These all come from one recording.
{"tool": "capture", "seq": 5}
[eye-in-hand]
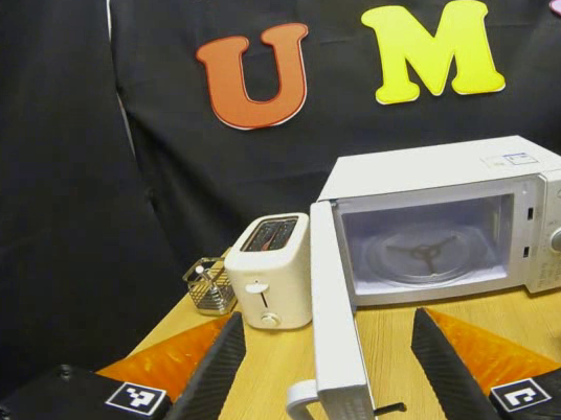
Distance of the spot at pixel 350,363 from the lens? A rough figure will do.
about 176 mm
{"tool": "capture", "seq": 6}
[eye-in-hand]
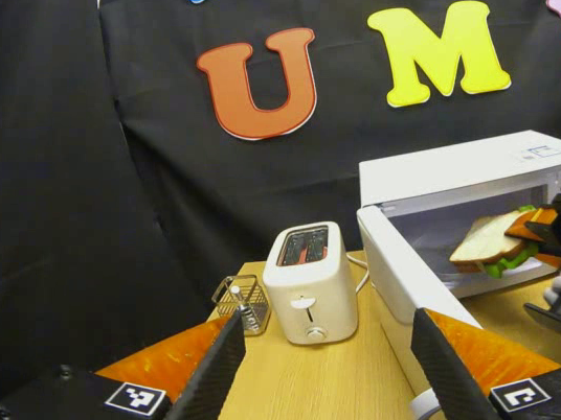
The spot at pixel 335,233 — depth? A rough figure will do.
about 572 mm
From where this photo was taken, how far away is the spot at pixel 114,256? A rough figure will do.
about 776 mm
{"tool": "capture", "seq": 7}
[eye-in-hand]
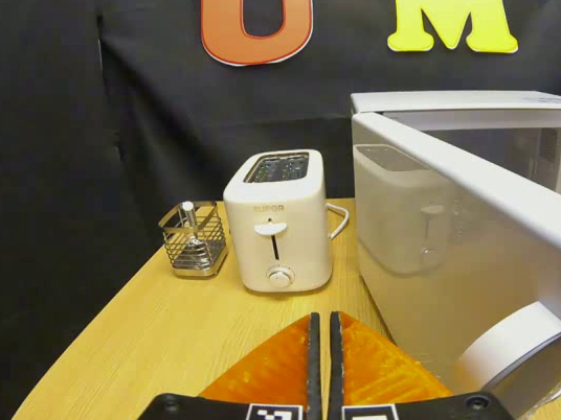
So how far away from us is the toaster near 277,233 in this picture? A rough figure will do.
about 380 mm
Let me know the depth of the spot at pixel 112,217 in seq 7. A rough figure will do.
about 772 mm
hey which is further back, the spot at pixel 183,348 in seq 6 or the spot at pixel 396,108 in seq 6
the spot at pixel 396,108 in seq 6
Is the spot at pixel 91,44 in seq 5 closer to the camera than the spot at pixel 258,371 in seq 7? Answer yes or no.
no
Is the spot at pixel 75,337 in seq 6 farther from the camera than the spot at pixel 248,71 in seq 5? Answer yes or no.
no
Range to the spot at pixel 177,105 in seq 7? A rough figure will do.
about 732 mm
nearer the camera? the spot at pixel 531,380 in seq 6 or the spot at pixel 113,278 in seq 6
the spot at pixel 531,380 in seq 6
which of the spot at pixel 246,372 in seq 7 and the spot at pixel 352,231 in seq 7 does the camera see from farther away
the spot at pixel 352,231 in seq 7
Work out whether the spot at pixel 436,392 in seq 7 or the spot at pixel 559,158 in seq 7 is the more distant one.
the spot at pixel 559,158 in seq 7
